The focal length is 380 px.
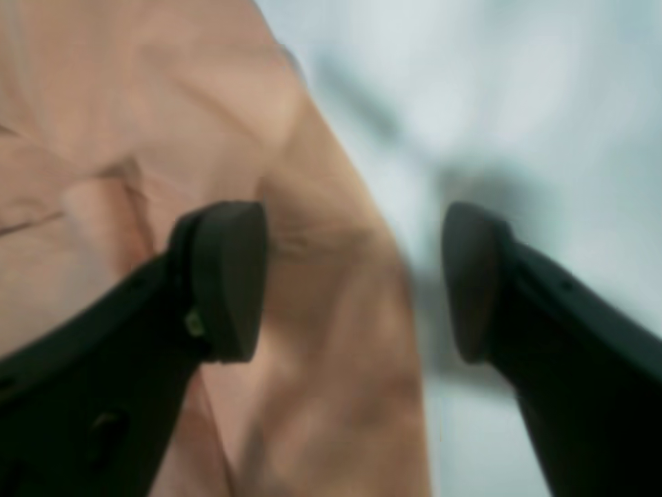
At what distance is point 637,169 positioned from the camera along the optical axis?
4.59 inches

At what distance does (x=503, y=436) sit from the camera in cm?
14.0

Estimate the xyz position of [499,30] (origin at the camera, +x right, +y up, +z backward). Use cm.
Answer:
(5.9, 7.6, -12.7)

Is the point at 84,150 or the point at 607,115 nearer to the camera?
the point at 607,115

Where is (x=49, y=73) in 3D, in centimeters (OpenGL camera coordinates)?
(-12.2, 7.6, -17.0)

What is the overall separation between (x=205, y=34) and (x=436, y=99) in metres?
0.091

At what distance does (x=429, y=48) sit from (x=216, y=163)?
90mm

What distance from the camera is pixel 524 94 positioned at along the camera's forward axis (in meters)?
0.126

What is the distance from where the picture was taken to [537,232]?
0.129 metres

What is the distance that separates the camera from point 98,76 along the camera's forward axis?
0.162 m

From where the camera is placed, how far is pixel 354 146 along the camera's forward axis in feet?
0.487

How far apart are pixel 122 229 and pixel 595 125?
182 mm

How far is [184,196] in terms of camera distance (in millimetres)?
153

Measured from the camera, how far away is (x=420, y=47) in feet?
0.449

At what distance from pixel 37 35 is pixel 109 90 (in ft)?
0.157
